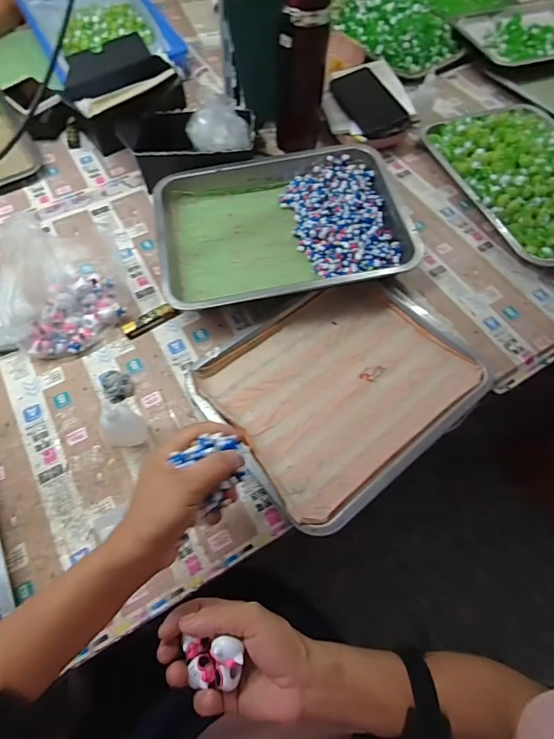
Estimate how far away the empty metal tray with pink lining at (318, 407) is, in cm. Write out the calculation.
Edge pixels: (252, 473), (423, 316)
Actual span: about 29.0 cm
Span in pixels = sqrt((423 - 252)^2 + (473 - 316)^2) = 232 px
Focal length: about 410 px
Depth = focal length * actual span / span in pixels = 410 * 29.0 / 232 = 51.2 cm
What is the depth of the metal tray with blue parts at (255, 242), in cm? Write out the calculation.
Edge pixels: (157, 247), (398, 205)
Actual span: about 36.7 cm
Span in pixels = sqrt((398 - 157)^2 + (247 - 205)^2) = 245 px
Depth = focal length * actual span / span in pixels = 410 * 36.7 / 245 = 61.4 cm
